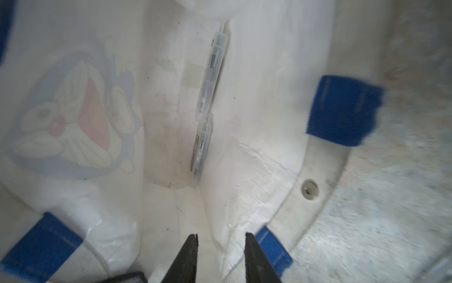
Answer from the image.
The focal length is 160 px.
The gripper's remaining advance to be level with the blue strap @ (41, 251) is 0.014 m.
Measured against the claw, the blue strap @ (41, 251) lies left.
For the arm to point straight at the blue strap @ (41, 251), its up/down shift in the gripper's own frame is 0.038 m down.
